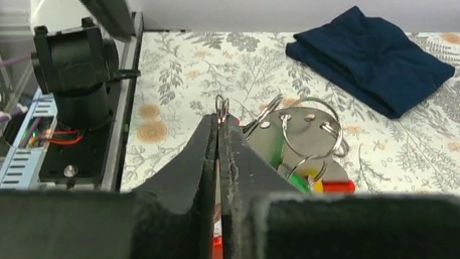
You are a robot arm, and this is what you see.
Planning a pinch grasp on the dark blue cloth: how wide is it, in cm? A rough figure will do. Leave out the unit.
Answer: 21
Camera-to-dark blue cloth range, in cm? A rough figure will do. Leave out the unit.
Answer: 63
